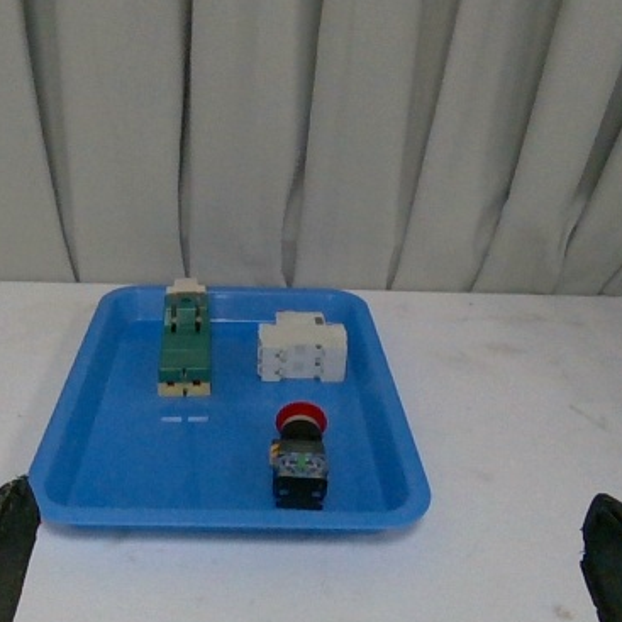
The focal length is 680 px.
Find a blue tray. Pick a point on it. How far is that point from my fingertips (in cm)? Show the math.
Where the fingertips would meet: at (297, 488), depth ≈ 10.2 cm
Blue tray: at (127, 458), depth ≈ 51.0 cm
Forward = object depth − fingertip depth = 51.0 − 10.2 = 40.8 cm
Right of the fingertips ≈ -9.2 cm
Down from the fingertips ≈ 6.4 cm
Total distance = √(forward² + right² + down²) = √(40.8² + (-9.2)² + 6.4²) = 42.3 cm
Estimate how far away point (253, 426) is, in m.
0.542
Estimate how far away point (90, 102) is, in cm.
63.9
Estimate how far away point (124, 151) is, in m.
0.664
